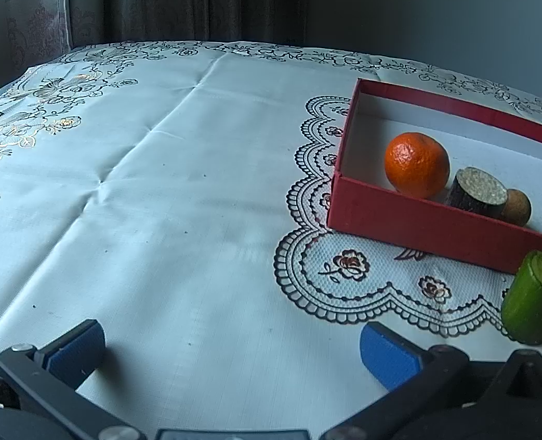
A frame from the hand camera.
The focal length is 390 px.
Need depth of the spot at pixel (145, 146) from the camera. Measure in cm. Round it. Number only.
27
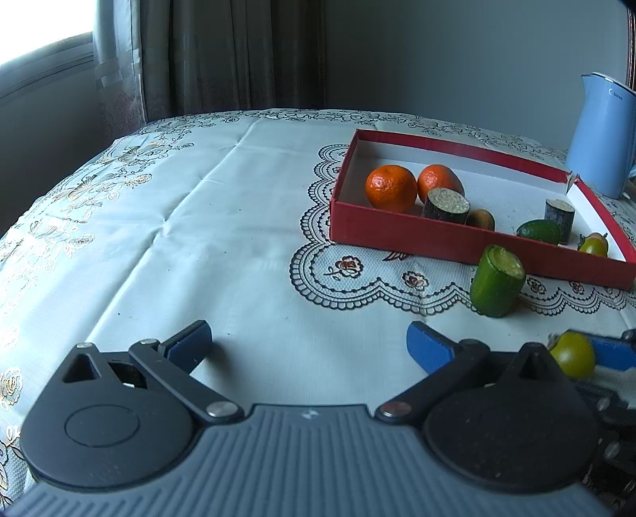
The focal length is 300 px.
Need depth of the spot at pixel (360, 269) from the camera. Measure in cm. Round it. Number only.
19
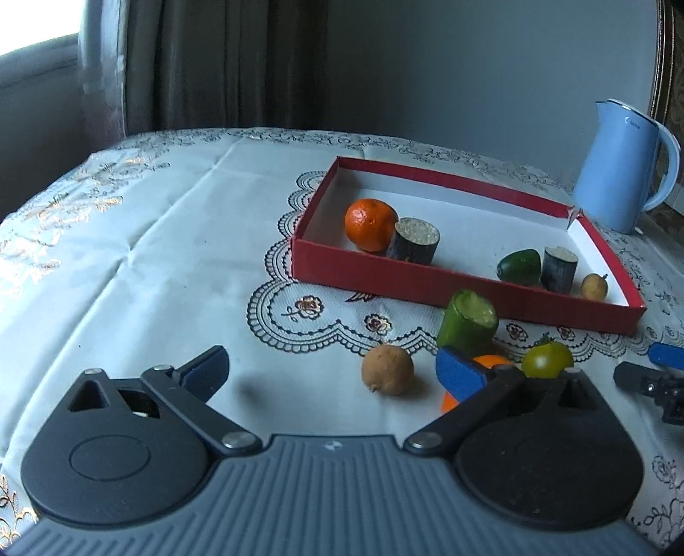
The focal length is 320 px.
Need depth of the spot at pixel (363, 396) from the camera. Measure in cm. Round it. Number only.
15
